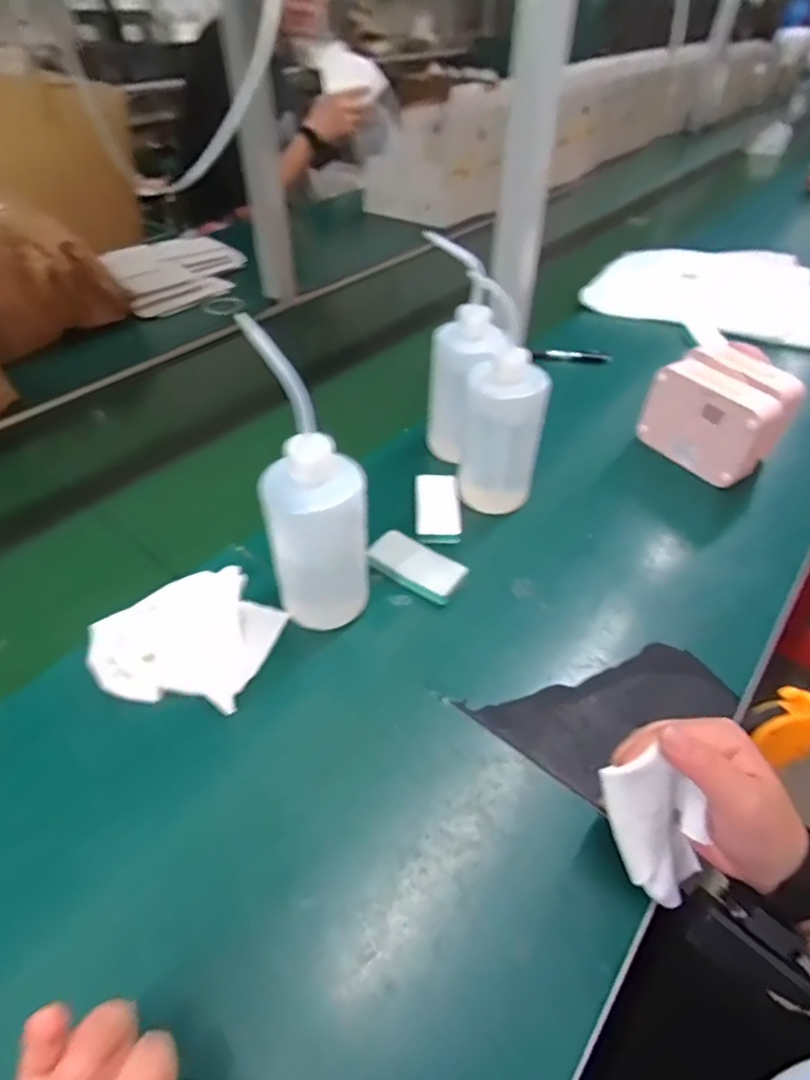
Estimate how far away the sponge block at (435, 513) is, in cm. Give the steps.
Edges: (438, 474), (438, 544)
Physical span: about 7.3 cm
Span in the image = 544 - 474 = 70 px
Focal length: about 580 px
Depth = focal length * physical span / span in the image = 580 * 7.3 / 70 = 60.5 cm
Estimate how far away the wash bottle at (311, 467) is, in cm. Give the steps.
Edges: (263, 329), (301, 627)
Physical span: about 23.2 cm
Span in the image = sqrt((301 - 263)^2 + (627 - 329)^2) = 300 px
Depth = focal length * physical span / span in the image = 580 * 23.2 / 300 = 44.9 cm
